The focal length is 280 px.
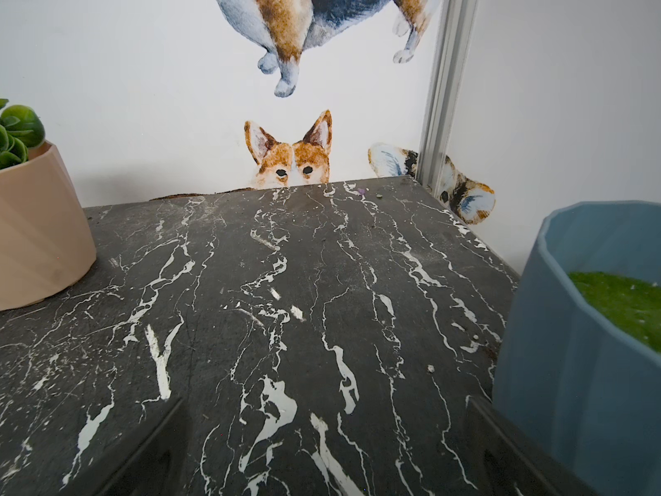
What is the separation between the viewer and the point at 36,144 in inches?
9.91

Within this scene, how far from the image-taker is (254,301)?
0.899 ft

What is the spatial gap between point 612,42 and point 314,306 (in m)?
0.351

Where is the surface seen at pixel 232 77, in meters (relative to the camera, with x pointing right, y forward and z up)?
(-0.147, 0.415, 0.237)

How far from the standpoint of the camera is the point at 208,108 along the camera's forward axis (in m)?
0.429

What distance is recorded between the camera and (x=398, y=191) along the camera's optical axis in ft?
1.510

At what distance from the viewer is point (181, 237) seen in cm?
36.7

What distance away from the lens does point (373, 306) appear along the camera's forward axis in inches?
10.47

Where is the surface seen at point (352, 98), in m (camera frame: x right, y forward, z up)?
(0.035, 0.458, 0.227)

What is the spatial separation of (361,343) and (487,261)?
0.599 feet

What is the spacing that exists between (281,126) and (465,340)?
1.302 feet

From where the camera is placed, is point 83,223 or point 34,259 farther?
point 83,223

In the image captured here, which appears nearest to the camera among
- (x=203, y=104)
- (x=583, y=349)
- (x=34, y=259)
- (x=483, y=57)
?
(x=583, y=349)

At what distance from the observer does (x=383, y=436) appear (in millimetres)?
180

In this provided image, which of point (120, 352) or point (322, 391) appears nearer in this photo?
point (322, 391)

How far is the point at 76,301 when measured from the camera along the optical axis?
27.8 cm

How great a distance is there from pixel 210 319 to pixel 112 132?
0.359 meters
